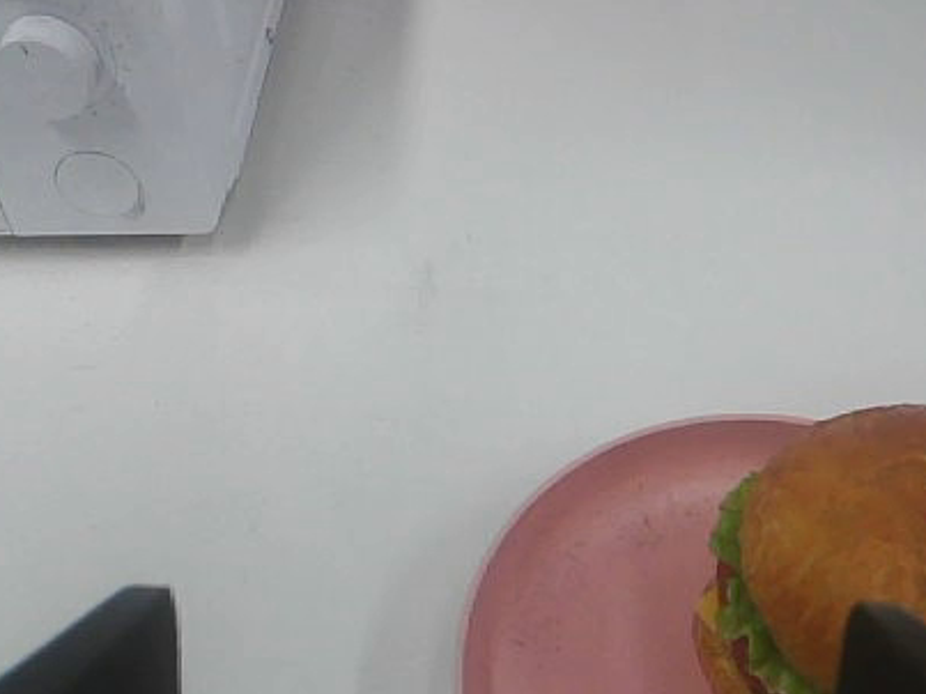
Is the round white push button at pixel (97, 182)'s width under 2 inches? Return a boolean. -> true
Determine the distance from the boxy white microwave oven at pixel (26, 49) to the round white push button at pixel (97, 182). Roughly is fine. -> 3 inches
what depth is the boxy white microwave oven at
Roughly is fine. -> 17 inches
